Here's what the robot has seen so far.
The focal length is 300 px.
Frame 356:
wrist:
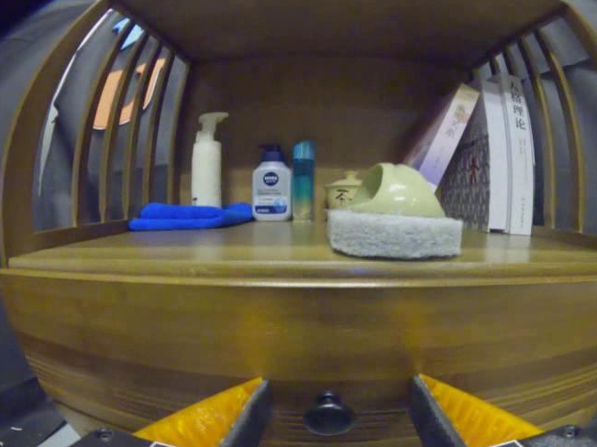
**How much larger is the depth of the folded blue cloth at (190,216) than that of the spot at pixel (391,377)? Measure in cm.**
23.3 cm.

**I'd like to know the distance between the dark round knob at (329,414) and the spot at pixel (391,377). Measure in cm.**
3.9 cm.

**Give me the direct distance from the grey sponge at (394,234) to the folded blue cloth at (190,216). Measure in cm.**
28.8 cm.

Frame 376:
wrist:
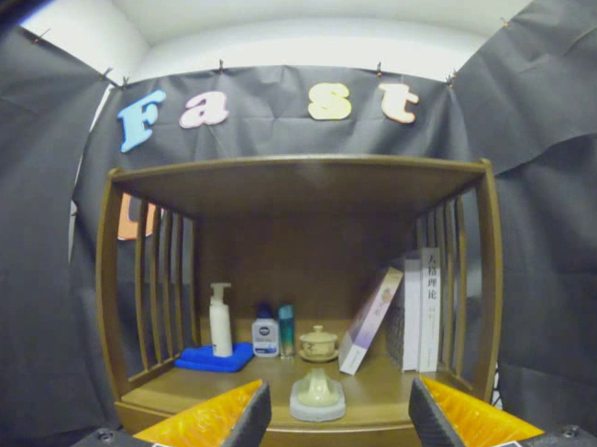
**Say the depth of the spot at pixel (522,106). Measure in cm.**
74.6 cm.

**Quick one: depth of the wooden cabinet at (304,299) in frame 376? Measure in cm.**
66.4 cm.

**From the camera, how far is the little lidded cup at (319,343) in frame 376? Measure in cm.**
56.3 cm.

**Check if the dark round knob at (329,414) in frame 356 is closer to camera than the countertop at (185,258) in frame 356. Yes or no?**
Yes.

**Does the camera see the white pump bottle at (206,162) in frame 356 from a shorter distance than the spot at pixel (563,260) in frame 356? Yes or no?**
No.

